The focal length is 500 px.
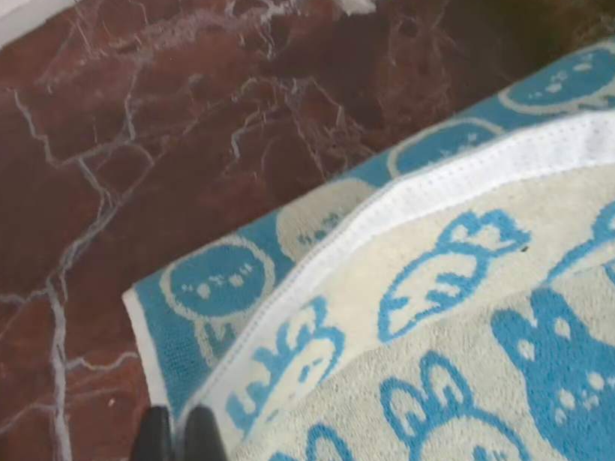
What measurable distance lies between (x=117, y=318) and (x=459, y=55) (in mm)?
226

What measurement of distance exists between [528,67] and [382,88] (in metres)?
0.08

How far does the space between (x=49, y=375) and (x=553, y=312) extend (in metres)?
0.23

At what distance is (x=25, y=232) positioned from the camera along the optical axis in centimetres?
24.0

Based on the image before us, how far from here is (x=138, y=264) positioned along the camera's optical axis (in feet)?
0.81

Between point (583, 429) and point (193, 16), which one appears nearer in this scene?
point (583, 429)

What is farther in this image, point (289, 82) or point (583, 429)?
point (289, 82)

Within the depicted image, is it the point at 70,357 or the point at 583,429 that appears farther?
the point at 583,429

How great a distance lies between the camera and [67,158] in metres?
0.25

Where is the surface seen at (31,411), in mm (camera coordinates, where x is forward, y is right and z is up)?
(221, -126, -78)

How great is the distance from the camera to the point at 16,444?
0.714ft

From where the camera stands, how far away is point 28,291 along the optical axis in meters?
0.23

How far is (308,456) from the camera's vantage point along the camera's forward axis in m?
0.24

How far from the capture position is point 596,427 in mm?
259

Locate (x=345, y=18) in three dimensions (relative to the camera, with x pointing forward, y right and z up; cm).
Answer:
(29.6, 2.1, 11.7)

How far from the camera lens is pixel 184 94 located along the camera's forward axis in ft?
0.89

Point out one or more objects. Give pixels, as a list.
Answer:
- blue underside (217, 278)
